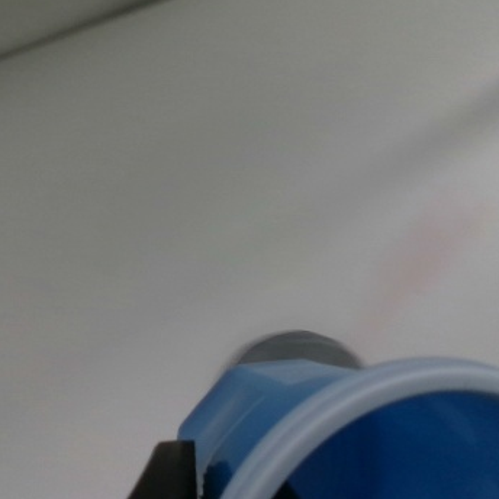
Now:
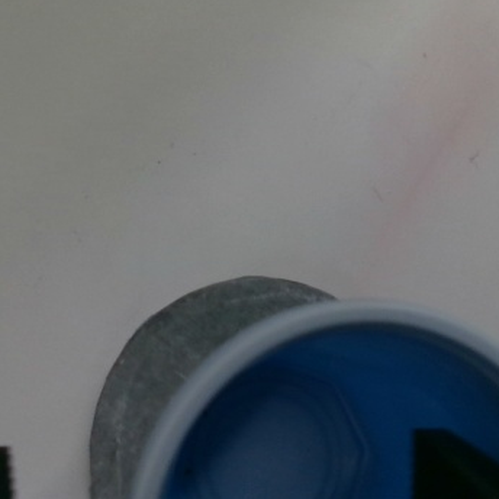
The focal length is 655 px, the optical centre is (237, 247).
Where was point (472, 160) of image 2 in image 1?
[433, 258]
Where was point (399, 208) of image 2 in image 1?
[397, 275]
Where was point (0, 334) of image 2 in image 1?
[200, 304]
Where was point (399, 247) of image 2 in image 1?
[395, 293]
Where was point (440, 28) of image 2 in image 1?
[421, 196]
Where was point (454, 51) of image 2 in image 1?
[428, 207]
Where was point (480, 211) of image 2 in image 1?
[436, 282]
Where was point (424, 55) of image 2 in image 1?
[413, 207]
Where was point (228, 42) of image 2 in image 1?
[320, 189]
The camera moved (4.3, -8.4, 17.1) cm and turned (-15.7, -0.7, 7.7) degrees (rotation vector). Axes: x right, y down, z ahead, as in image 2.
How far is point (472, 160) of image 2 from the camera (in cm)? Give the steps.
Same point in image 1: (433, 258)
Lens distortion: small
With the camera's turn undone = (433, 258) rotated by (15.7, 0.7, -7.7) degrees = (437, 46)
Disparity in y = 46 - 160 = -114 px
Pixels from centre = 46 - 247 = -201 px
Depth = (focal length · move down - pixels from centre · move ahead) / disparity = (655 · (-8.4) - (-201) · 17.1) / (-114) = (-5502 - (-3437.1)) / (-114) = -2064.9 / (-114) = 18.1 cm
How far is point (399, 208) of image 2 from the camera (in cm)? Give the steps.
Same point in image 1: (397, 275)
Lens distortion: small
With the camera's turn undone = (397, 275) rotated by (15.7, 0.7, -7.7) degrees = (401, 70)
Disparity in y = 70 - 208 = -138 px
Pixels from centre = 70 - 247 = -177 px
Depth = (focal length · move down - pixels from centre · move ahead) / disparity = (655 · (-8.4) - (-177) · 17.1) / (-138) = (-5502 - (-3026.7)) / (-138) = -2475.3 / (-138) = 17.9 cm
